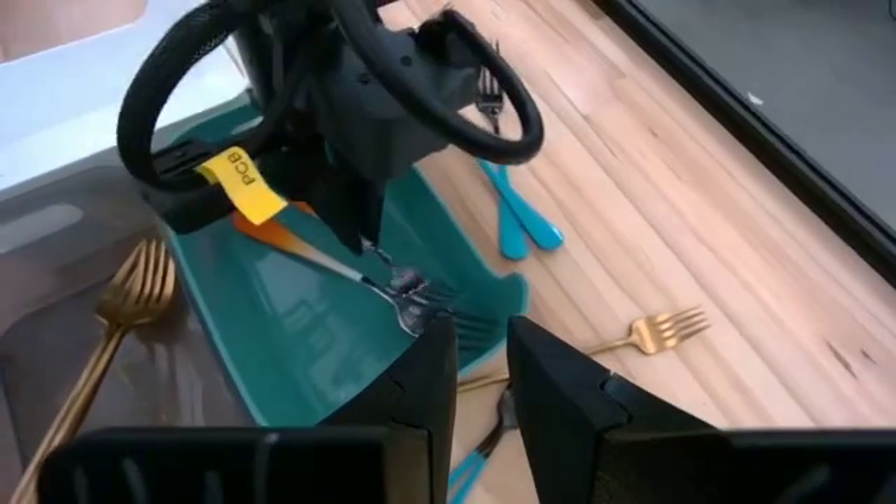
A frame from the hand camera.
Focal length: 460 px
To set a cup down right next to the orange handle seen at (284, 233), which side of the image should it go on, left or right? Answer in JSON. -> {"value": "left"}
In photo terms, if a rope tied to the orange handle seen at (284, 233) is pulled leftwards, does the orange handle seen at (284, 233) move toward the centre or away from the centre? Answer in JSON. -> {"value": "away from the centre"}
